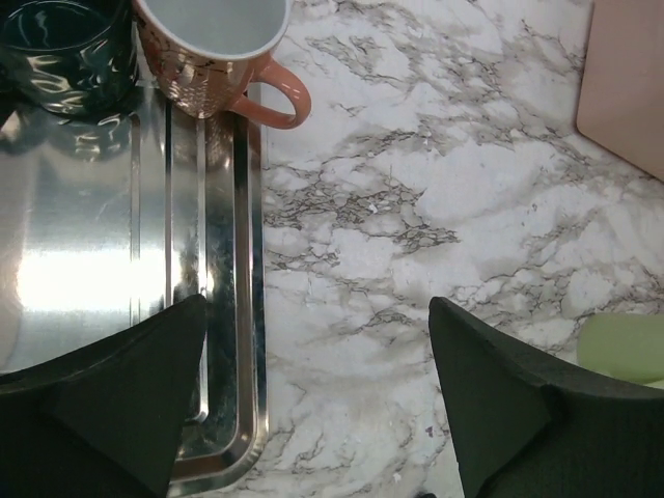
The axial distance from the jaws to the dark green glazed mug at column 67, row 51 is 13 cm.
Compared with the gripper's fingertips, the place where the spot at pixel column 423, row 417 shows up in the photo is lower.
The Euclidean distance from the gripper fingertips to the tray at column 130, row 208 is 19 cm.
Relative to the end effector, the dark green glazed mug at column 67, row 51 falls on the left.
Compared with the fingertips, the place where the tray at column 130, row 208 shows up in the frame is higher.
